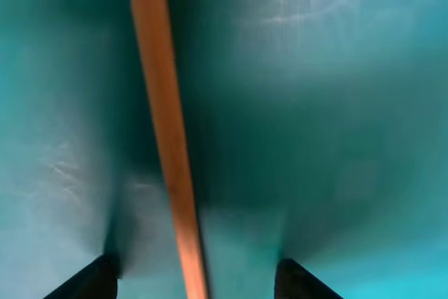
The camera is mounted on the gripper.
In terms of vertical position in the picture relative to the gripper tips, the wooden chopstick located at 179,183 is further up.
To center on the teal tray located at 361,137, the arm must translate right.
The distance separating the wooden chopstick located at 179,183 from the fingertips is 0.031m.
